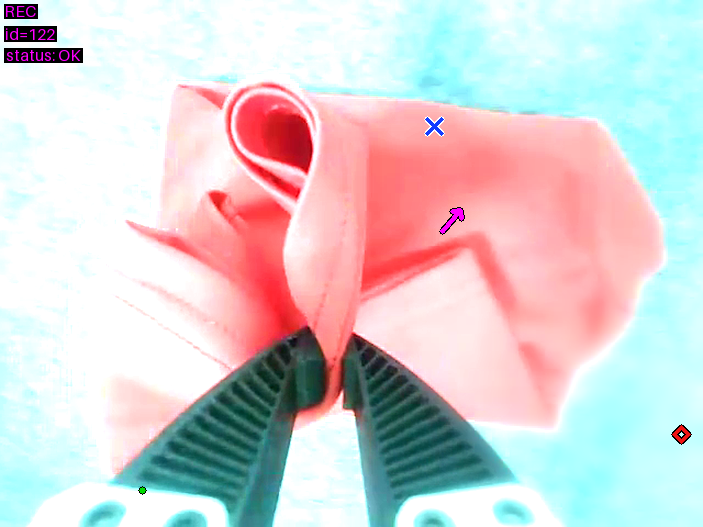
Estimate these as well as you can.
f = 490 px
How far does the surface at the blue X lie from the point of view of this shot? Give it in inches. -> 7.4in.
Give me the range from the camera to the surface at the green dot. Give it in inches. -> 3.0in.
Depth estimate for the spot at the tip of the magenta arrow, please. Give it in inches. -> 7.5in.
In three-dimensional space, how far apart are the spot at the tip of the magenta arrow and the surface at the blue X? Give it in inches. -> 1.3in.
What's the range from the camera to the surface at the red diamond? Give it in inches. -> 9.1in.
